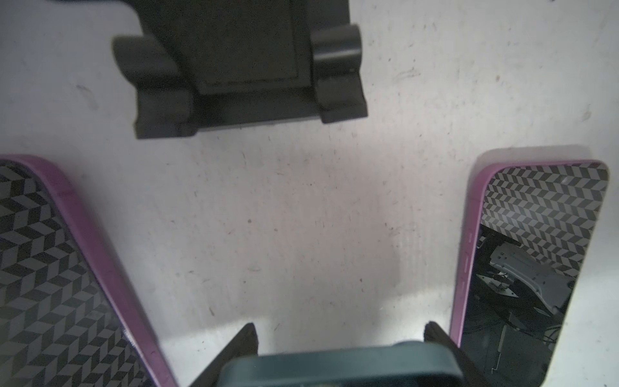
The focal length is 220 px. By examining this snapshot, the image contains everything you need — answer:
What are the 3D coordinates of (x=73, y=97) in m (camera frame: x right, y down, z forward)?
(-0.096, -0.039, 0.080)

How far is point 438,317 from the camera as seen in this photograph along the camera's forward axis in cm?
12.9

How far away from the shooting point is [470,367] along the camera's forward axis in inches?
2.69

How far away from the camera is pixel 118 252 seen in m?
0.095

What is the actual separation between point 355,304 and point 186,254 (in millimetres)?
87

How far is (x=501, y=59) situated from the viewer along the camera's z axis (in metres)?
0.098

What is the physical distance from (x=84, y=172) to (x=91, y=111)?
0.022m

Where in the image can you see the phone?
(342, 367)

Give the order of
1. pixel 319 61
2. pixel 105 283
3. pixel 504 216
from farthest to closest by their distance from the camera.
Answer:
1. pixel 504 216
2. pixel 105 283
3. pixel 319 61

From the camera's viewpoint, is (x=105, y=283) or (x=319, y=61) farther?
(x=105, y=283)

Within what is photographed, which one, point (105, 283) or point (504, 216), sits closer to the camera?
point (105, 283)

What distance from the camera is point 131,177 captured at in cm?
8.9

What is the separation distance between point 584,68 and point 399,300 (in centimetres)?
14.2

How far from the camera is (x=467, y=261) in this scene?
4.59 inches

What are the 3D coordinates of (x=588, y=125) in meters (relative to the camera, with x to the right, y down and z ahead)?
(0.133, -0.042, 0.112)

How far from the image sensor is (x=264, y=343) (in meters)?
0.117

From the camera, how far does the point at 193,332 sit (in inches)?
4.31

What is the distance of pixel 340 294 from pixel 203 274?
0.068 m
